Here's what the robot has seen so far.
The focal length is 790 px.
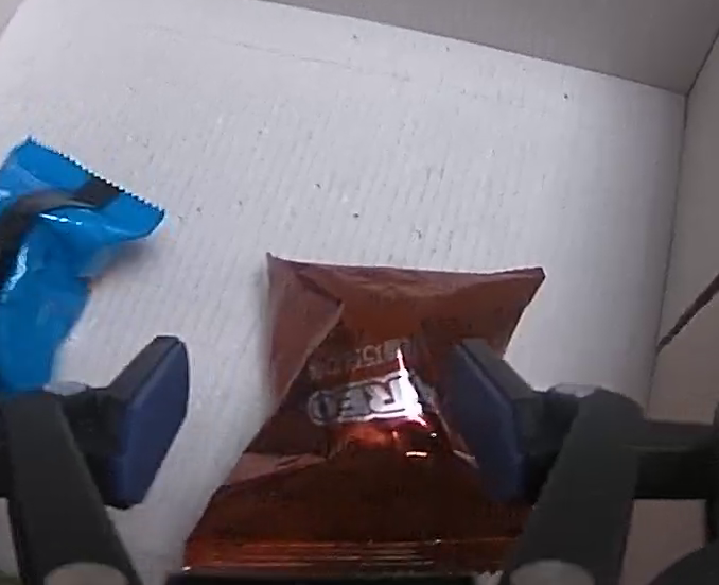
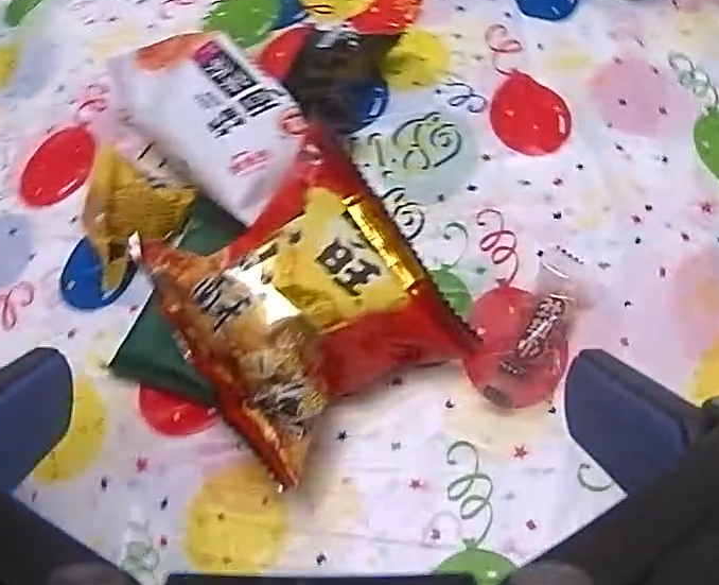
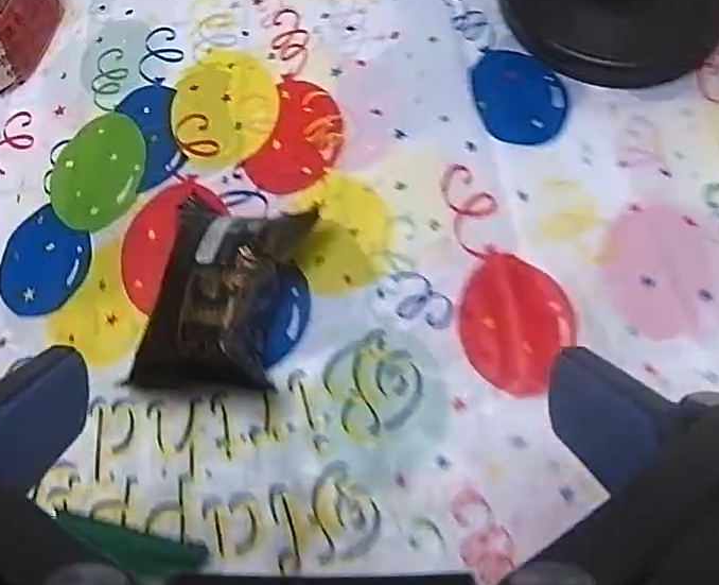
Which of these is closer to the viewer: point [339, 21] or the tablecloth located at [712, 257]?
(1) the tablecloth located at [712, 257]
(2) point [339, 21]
1
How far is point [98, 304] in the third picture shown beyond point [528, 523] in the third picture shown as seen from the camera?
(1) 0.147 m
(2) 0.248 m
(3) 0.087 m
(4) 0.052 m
4
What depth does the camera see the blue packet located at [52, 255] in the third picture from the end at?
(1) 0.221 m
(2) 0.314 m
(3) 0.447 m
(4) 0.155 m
1
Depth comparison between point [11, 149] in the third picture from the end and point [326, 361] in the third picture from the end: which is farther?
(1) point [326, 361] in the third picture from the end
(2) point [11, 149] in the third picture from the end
2
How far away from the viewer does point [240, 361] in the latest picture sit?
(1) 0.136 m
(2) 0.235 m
2
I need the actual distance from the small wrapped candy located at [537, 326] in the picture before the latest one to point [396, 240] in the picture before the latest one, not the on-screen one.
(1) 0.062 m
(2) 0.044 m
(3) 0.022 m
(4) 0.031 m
1
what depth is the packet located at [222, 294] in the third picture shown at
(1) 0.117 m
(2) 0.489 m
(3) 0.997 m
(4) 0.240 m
4
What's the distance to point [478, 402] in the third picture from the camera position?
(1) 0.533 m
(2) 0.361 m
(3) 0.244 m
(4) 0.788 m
3
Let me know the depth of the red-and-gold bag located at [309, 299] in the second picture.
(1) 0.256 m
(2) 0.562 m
1
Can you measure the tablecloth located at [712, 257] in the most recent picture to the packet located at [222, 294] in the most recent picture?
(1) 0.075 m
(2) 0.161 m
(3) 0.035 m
2
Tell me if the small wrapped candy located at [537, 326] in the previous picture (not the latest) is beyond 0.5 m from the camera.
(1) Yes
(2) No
2
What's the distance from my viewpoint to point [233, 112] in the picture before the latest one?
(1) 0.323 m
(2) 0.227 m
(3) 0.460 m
1
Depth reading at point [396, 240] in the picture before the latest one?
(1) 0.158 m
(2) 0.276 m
2
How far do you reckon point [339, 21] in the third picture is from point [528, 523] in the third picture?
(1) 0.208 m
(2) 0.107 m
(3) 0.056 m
1
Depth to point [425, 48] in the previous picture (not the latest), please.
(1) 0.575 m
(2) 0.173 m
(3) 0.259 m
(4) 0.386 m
4
